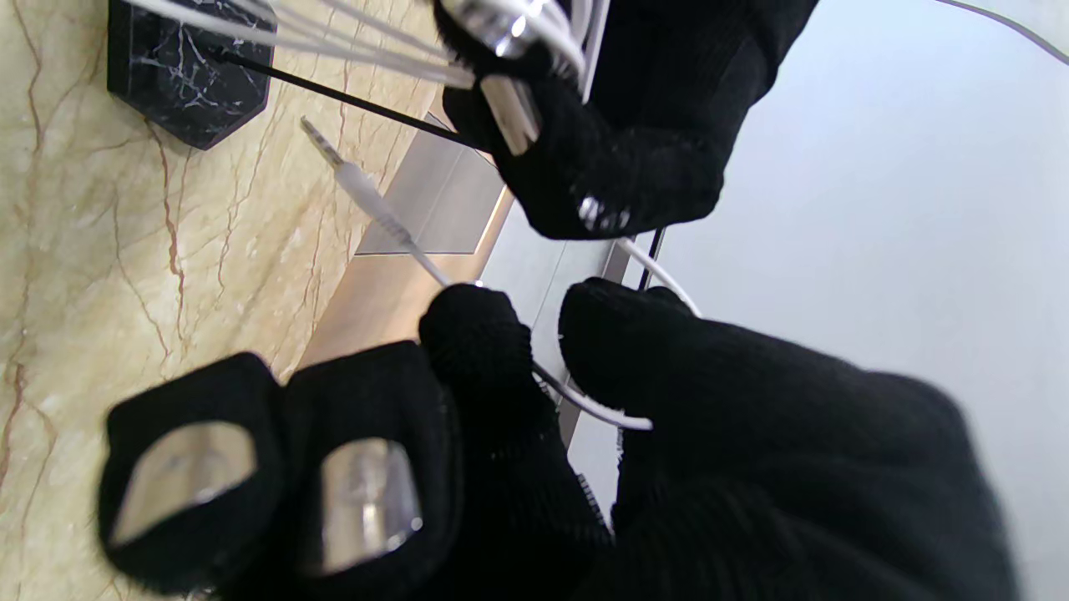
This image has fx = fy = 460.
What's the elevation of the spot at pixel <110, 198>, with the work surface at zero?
about 0.0 inches
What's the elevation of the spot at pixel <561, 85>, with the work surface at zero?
about 7.8 inches
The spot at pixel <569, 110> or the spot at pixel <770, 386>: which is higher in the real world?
the spot at pixel <770, 386>
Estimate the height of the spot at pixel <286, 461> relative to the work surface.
about 7.3 inches
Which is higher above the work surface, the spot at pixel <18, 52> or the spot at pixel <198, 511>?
the spot at pixel <198, 511>
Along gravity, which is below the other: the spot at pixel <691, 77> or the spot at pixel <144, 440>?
the spot at pixel <144, 440>
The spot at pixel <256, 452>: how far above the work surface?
about 7.2 inches
